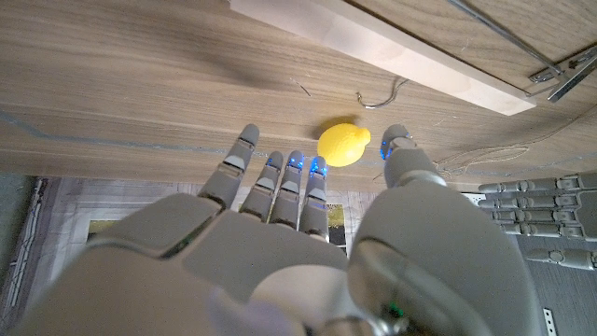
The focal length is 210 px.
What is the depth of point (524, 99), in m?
0.25
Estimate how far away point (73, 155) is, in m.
0.40
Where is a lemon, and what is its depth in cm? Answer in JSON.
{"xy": [345, 139], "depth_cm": 28.7}
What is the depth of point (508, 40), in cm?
18.7
